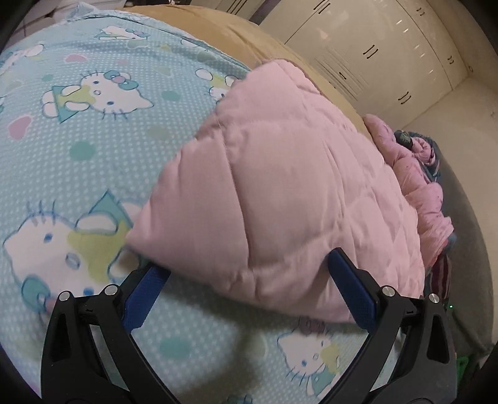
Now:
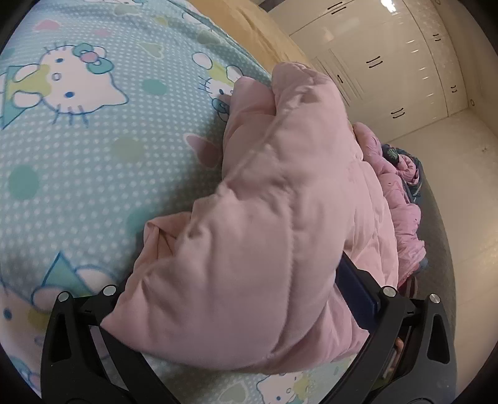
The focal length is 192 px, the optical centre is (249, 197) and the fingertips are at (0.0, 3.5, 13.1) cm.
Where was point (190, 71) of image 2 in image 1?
[196, 83]
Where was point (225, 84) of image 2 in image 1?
[225, 89]
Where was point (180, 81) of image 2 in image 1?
[190, 90]
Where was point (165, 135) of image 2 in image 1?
[183, 125]
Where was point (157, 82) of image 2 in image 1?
[173, 92]
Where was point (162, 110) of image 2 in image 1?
[179, 110]
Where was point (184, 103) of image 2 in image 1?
[194, 105]
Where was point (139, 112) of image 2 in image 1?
[163, 111]
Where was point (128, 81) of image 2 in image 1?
[151, 93]
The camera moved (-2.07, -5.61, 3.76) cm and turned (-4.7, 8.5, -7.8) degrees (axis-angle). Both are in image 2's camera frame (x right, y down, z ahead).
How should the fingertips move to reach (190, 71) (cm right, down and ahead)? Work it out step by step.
In image 1: (196, 83)
Lens distortion: too large to triangulate
Estimated depth: about 17.1 cm
Right of the camera: about -6.5 cm
Down from the camera: about -14.0 cm
Offset = (right, down, depth) - fingertips = (-6.5, -14.0, 17.1) - (0.0, 3.5, 13.1) = (-6.5, -17.5, 4.0) cm
Between the fingers? no
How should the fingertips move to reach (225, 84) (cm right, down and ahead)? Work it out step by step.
In image 1: (225, 89)
Lens distortion: too large to triangulate
Estimated depth: about 20.9 cm
Right of the camera: about -3.0 cm
Down from the camera: about -14.2 cm
Offset = (right, down, depth) - fingertips = (-3.0, -14.2, 20.9) - (0.0, 3.5, 13.1) = (-3.0, -17.7, 7.8) cm
Between the fingers? no
